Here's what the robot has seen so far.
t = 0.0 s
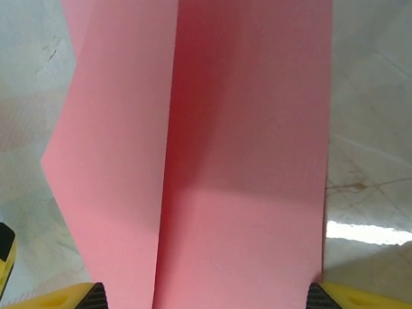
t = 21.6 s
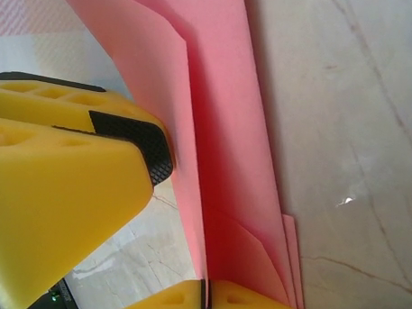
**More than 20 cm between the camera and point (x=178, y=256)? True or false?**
false

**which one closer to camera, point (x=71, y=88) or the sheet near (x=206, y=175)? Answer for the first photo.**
the sheet near (x=206, y=175)

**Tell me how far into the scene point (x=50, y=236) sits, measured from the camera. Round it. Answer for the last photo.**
7 cm

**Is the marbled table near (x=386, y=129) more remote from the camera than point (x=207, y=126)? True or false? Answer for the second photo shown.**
false

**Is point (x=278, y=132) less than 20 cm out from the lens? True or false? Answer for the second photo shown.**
true

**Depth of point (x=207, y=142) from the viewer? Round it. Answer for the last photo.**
8 cm

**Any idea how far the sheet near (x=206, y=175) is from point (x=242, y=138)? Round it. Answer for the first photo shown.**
2 cm

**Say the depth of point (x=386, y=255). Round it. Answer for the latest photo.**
5 cm

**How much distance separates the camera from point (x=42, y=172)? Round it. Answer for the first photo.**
20 cm

